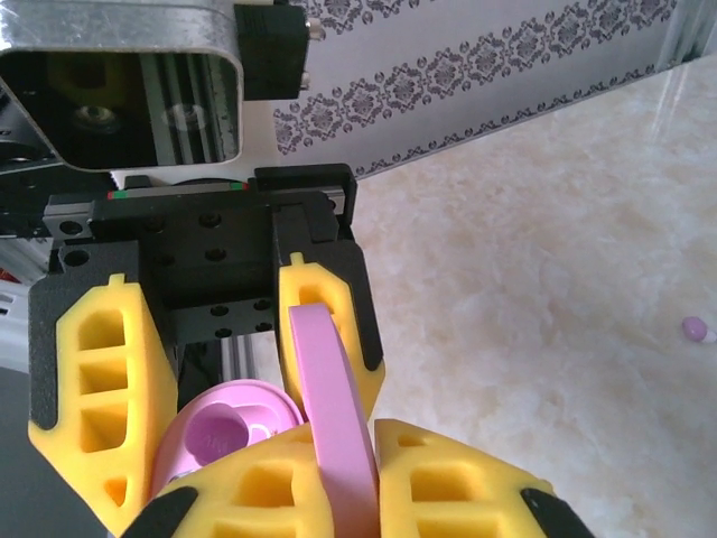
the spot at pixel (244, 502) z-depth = 6.3 cm
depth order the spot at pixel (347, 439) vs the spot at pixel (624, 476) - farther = the spot at pixel (624, 476)
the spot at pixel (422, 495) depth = 7.2 cm
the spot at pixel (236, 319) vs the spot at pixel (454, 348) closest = the spot at pixel (236, 319)
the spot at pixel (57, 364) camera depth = 10.5 cm
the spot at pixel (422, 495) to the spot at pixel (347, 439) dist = 1.6 cm
